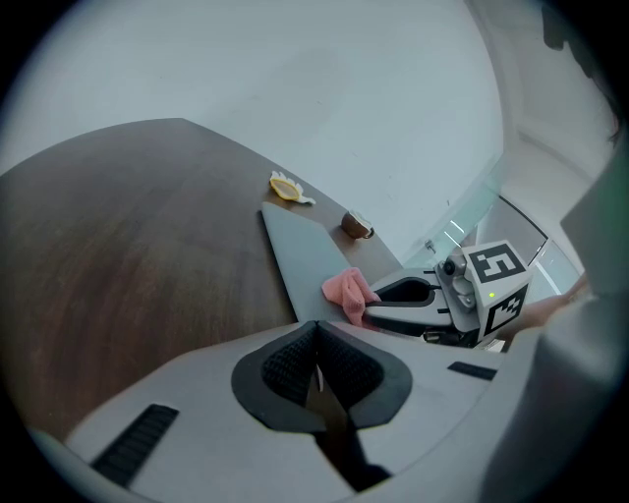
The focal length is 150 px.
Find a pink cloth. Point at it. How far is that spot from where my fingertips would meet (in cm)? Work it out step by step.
Where the fingertips would meet: at (326, 318), depth ≈ 11.0 cm
Pink cloth: at (348, 291), depth ≈ 15.1 cm
Forward = object depth − fingertip depth = 15.1 − 11.0 = 4.1 cm
Right of the fingertips ≈ 2.6 cm
Down from the fingertips ≈ -1.0 cm
Distance = √(forward² + right² + down²) = √(4.1² + 2.6² + (-1.0)²) = 5.0 cm
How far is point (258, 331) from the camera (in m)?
0.112
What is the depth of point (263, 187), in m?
0.325
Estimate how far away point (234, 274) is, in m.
0.135
